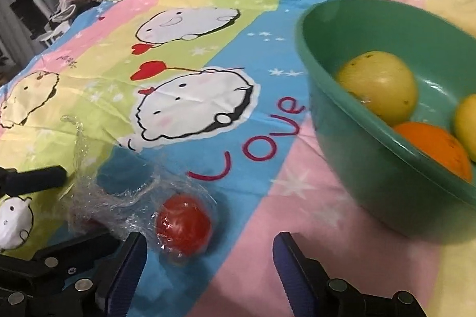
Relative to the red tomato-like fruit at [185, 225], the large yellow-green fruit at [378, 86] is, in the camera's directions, 121mm right, 81mm up and 9mm forward.
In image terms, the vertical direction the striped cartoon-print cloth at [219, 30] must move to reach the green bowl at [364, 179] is down.
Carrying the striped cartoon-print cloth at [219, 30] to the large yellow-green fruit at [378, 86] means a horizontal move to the right in the frame.
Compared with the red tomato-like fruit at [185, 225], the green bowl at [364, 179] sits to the right in the photo.
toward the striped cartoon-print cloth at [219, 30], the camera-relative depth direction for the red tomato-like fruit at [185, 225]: farther
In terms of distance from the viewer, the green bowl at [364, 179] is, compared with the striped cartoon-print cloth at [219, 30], closer.
